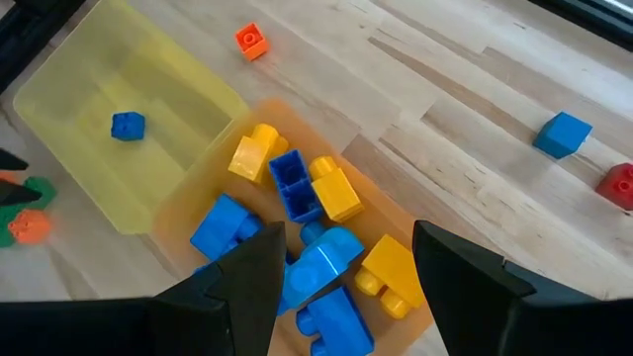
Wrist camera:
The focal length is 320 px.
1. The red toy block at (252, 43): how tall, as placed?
2.2 cm
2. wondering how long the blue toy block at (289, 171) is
7.0 cm
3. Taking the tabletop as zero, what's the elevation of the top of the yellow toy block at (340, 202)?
6.6 cm
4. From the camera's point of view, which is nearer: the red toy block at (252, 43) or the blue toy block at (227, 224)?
the blue toy block
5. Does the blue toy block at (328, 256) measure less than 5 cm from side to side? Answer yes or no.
yes
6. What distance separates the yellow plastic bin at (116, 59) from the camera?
44.7 cm
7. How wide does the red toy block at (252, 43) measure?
3.2 cm
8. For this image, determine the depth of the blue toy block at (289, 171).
32.4 cm
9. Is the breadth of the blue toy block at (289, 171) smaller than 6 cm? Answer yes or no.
yes
